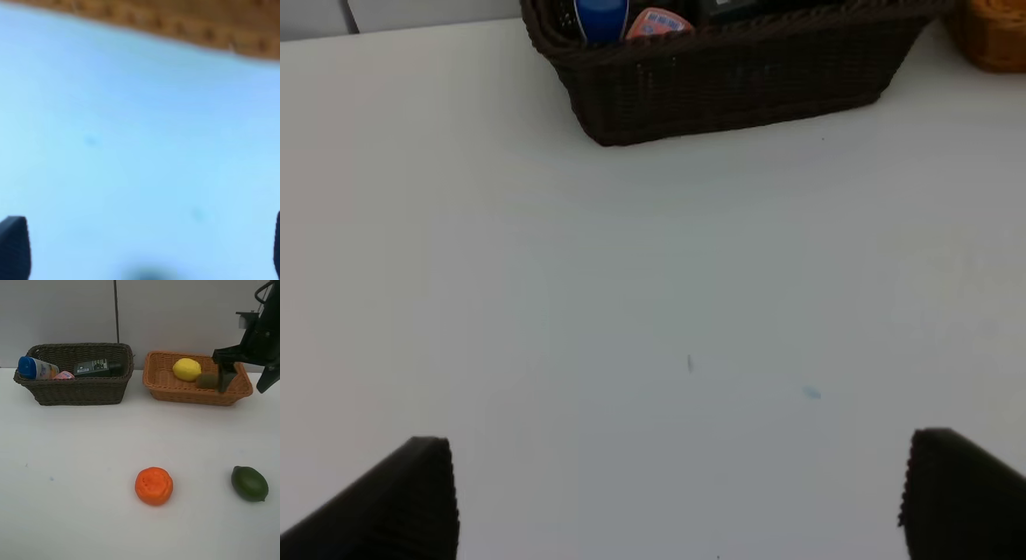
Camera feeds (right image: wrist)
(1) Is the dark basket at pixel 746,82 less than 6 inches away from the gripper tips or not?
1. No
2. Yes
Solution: 1
